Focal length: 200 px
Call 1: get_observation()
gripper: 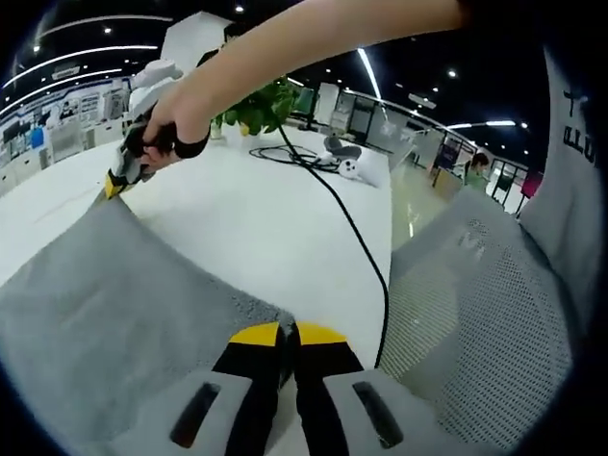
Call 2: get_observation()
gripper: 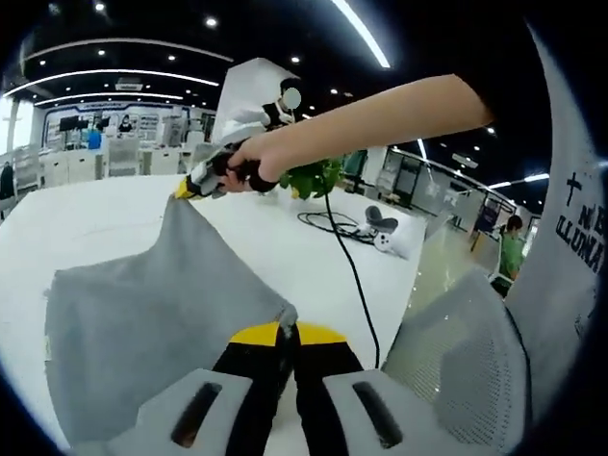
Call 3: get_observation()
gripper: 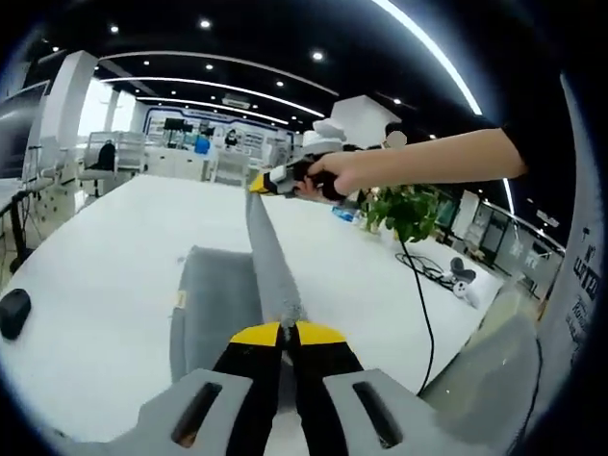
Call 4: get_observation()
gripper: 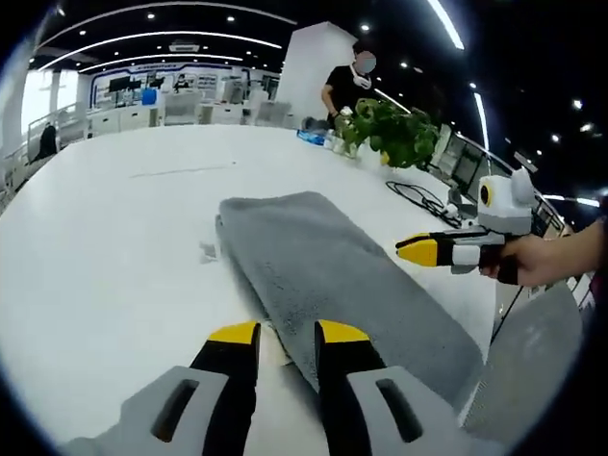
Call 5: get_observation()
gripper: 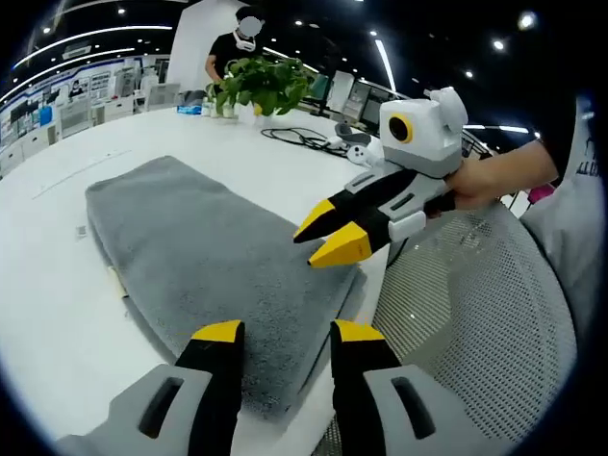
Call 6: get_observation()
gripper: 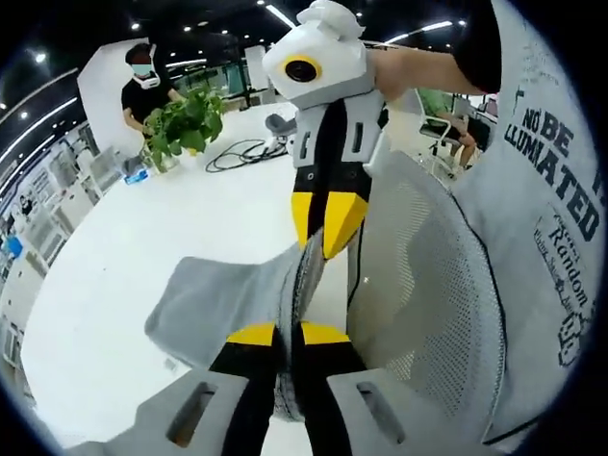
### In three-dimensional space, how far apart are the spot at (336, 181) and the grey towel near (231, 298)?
25.3 cm.

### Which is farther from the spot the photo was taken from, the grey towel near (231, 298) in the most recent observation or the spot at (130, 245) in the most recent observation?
The spot at (130, 245) in the most recent observation.

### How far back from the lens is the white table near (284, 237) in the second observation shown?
56.2 cm.

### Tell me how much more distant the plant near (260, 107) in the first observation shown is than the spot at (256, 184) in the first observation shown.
15.8 cm.

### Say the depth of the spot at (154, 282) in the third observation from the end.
15.0 cm.

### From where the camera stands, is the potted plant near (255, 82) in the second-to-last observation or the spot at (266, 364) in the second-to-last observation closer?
The spot at (266, 364) in the second-to-last observation.

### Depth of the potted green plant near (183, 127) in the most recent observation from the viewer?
55.1 cm.

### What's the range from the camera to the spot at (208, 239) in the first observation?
23.9 cm.

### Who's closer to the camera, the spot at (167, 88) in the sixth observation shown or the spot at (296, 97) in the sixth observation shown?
The spot at (296, 97) in the sixth observation shown.

